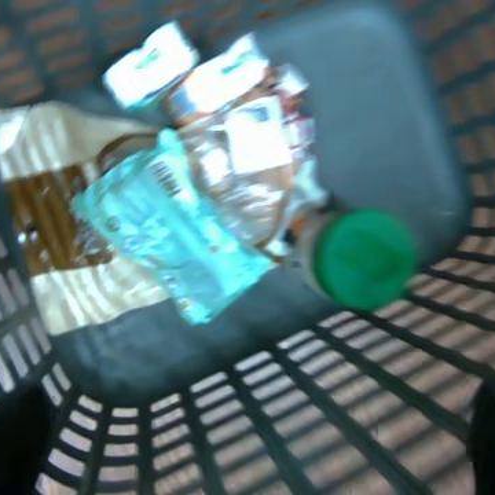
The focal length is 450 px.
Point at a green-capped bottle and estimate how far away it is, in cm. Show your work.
Location: (363, 257)
Endpoints: (338, 304), (390, 214)
Span in pixels = √((390 − 338)² + (304 − 214)²) = 104 px
Real span ≈ 6.7 cm
Depth = focal length × real span / span in pixels = 450 × 6.7 / 104 = 29.0 cm
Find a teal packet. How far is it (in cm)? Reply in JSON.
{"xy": [172, 235], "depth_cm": 30.5}
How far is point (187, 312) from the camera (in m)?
0.323
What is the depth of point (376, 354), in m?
0.293
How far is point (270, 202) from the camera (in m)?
0.331
